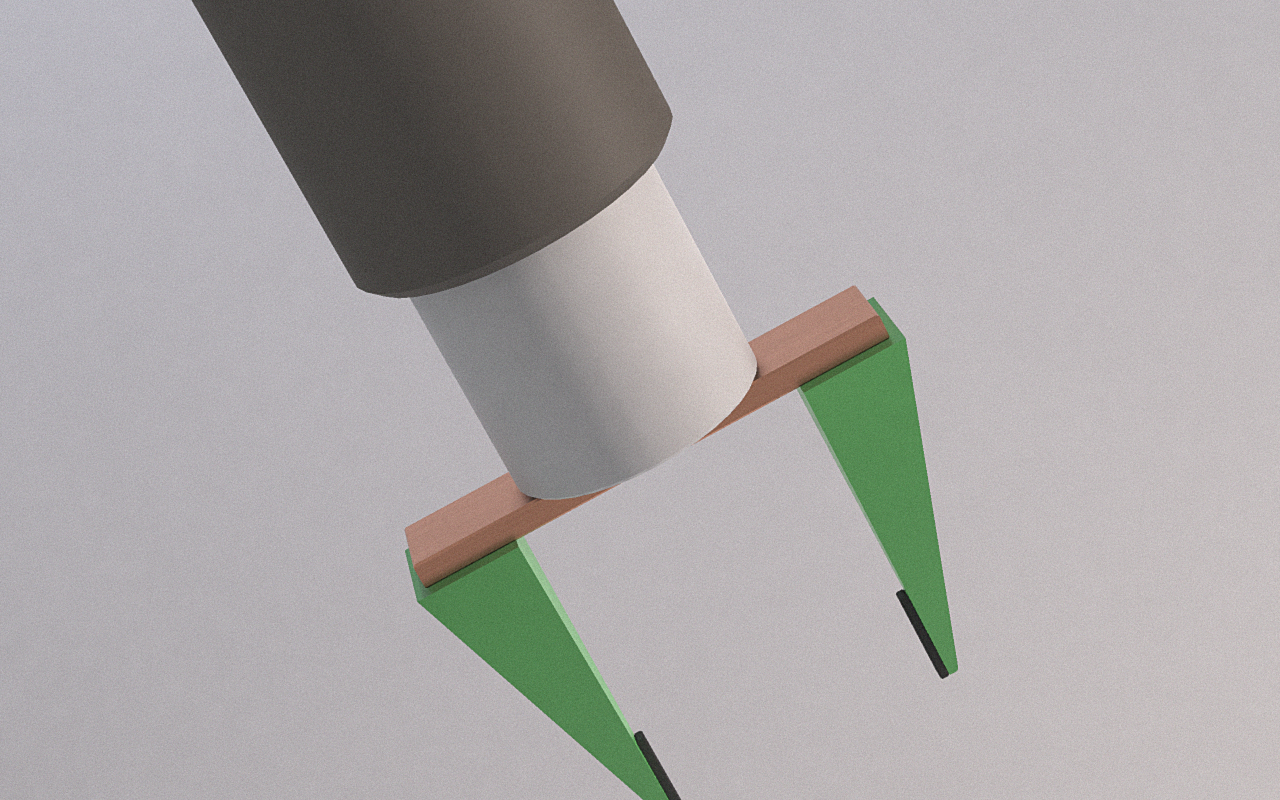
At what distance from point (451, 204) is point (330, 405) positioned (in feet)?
1.929

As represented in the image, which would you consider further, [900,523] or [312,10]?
[900,523]

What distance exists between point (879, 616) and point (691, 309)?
50.5 cm

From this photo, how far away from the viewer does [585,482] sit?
2.190 ft

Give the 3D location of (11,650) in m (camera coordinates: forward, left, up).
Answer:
(1.144, 0.218, -0.087)

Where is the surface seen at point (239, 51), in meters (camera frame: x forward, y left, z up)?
(0.637, 0.078, 0.067)

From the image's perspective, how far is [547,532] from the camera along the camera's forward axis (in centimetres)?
117.9

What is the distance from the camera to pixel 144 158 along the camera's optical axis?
1.296 metres

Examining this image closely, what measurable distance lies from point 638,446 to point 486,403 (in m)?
0.033

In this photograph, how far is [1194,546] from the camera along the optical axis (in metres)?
1.177

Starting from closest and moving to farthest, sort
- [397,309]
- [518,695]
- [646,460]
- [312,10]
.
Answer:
[312,10], [646,460], [518,695], [397,309]

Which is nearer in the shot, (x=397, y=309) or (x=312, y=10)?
(x=312, y=10)

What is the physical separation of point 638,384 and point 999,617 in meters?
0.519

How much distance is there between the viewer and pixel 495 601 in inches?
26.94

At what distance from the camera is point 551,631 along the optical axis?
69.1 centimetres

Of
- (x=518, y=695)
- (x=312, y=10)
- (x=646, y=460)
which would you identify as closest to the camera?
(x=312, y=10)

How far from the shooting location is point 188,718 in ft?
3.694

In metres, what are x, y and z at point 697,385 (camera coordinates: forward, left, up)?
(0.665, -0.012, 0.003)

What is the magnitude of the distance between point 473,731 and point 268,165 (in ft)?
0.924

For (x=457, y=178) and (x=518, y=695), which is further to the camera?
(x=518, y=695)

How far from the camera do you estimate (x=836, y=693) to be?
3.723ft

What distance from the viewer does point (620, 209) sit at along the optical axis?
2.144 ft

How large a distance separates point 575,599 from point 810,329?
480 millimetres
